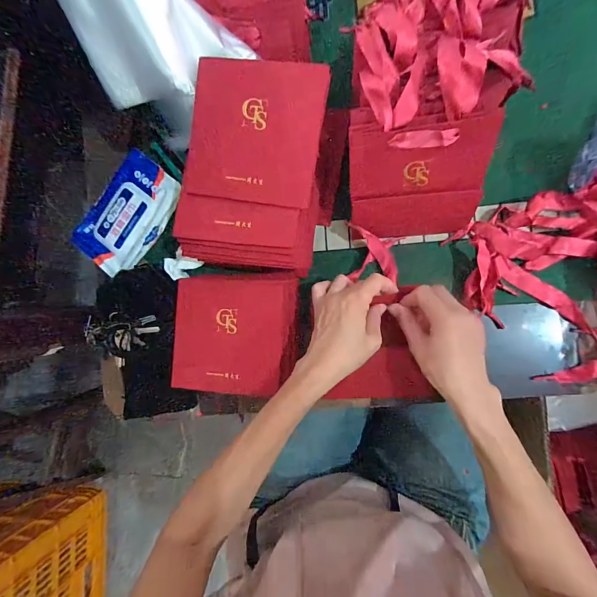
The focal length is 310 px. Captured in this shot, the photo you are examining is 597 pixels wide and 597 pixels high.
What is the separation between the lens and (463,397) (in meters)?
0.31

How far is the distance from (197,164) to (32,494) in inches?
36.94

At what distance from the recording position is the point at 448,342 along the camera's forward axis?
0.31m

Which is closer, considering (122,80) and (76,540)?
(122,80)

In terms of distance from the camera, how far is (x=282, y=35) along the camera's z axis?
368 millimetres

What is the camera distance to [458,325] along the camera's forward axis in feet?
1.02

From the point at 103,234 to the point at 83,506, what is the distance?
85.2 centimetres

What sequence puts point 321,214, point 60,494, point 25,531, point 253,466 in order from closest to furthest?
point 253,466 < point 321,214 < point 25,531 < point 60,494

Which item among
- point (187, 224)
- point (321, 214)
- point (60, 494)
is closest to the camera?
point (187, 224)

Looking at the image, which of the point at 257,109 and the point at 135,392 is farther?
the point at 135,392

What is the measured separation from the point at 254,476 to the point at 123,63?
447mm

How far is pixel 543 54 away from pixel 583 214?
26.2cm

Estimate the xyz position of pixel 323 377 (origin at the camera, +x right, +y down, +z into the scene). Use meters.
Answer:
(0.025, 0.079, 0.314)

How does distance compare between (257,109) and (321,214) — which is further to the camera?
(321,214)

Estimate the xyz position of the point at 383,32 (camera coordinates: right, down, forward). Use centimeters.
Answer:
(8.5, -26.6, 31.2)

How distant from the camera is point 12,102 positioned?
0.33 m

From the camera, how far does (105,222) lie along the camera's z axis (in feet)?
1.45

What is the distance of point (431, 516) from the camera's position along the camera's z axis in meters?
0.40

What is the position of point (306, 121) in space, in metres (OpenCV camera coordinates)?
(0.010, -0.200, 0.353)

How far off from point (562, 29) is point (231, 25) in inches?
17.29

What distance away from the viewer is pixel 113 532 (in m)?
0.93

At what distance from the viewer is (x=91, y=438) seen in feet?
2.94

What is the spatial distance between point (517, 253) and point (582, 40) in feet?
1.01
